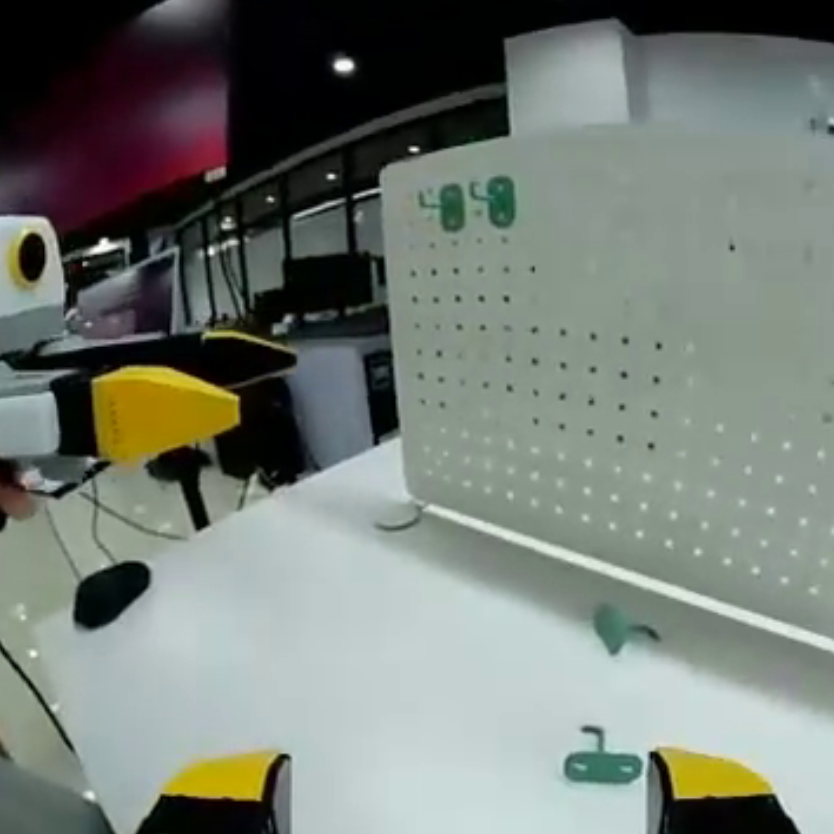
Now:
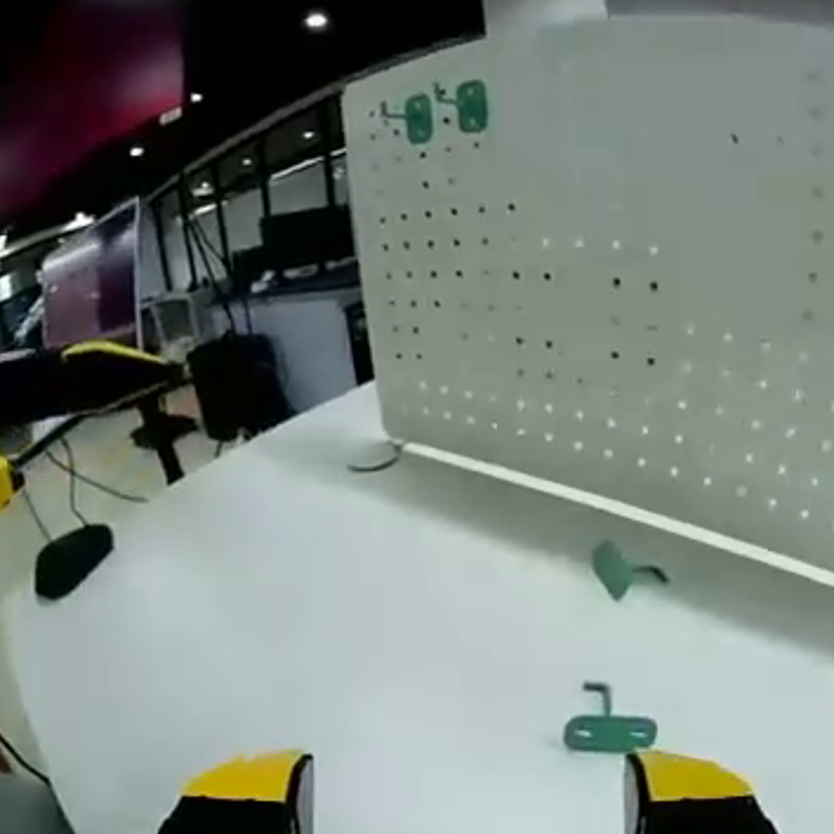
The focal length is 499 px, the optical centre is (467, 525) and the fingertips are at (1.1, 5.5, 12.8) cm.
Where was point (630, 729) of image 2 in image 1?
[620, 764]
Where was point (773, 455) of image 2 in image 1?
[757, 530]
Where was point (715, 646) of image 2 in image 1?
[702, 697]
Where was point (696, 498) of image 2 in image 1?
[688, 566]
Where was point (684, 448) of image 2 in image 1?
[678, 523]
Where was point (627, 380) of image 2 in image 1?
[630, 461]
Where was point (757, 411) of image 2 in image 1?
[745, 493]
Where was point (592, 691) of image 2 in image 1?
[588, 733]
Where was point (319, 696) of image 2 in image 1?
[334, 723]
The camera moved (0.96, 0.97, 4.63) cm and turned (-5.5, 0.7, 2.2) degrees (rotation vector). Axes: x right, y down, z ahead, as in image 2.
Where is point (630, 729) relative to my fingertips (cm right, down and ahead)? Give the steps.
Same point in image 1: (620, 764)
Lens distortion: too large to triangulate
Depth by eye ≈ 21.1 cm
Right of the camera ≈ 7.6 cm
Down from the camera ≈ 9.6 cm
From the fingertips = (right, down, depth) − fingertips = (7.6, 9.6, 21.1) − (1.1, 5.5, 12.8) = (6.5, 4.1, 8.3) cm
Between the fingers? no
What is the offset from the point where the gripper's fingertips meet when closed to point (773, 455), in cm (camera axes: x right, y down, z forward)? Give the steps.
Same point in image 1: (757, 530)
Lens distortion: too large to triangulate
Depth by eye ≈ 28.1 cm
Right of the camera ≈ 20.1 cm
Down from the camera ≈ -4.6 cm
From the fingertips = (right, down, depth) − fingertips = (20.1, -4.6, 28.1) − (1.1, 5.5, 12.8) = (19.0, -10.1, 15.3) cm
Between the fingers? no
